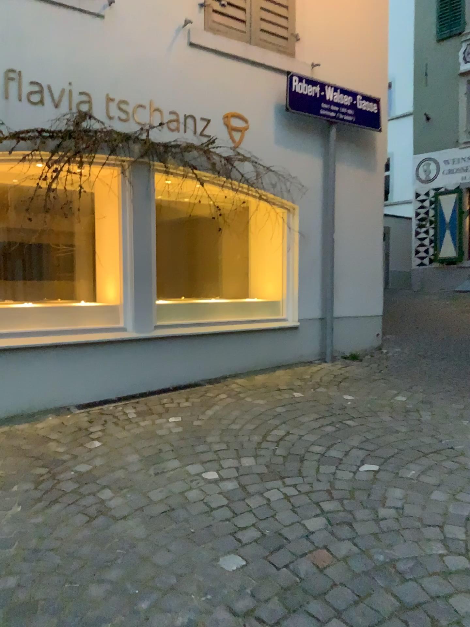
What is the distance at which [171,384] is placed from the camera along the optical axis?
4.24 metres

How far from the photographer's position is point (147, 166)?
13.4ft

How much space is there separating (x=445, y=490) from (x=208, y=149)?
314 cm

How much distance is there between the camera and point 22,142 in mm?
3355

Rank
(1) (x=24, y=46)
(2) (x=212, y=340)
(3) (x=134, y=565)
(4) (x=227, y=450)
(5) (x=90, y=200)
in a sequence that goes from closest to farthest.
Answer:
1. (3) (x=134, y=565)
2. (4) (x=227, y=450)
3. (1) (x=24, y=46)
4. (5) (x=90, y=200)
5. (2) (x=212, y=340)

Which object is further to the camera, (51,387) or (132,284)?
(132,284)

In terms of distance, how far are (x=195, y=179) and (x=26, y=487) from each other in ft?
8.60

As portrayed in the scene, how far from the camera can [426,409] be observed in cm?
360

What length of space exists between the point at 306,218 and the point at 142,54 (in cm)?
203

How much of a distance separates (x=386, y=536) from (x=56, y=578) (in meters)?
1.28

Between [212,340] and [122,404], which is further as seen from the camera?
[212,340]

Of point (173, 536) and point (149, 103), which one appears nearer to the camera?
point (173, 536)

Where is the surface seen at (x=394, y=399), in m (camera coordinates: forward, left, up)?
(3.82, -1.18, -0.68)

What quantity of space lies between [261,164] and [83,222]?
1.75 meters

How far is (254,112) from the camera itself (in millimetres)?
4688

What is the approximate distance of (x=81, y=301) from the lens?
4.03 m

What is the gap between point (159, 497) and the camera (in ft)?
8.09

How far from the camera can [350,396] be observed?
388 cm

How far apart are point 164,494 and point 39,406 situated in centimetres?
159

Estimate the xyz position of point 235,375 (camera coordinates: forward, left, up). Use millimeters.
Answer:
(4547, -9, -596)

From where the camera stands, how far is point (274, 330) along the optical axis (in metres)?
4.89

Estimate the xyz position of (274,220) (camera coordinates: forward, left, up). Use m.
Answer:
(4.79, -0.37, 0.79)

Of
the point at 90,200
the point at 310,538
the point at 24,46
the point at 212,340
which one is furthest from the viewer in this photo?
the point at 212,340
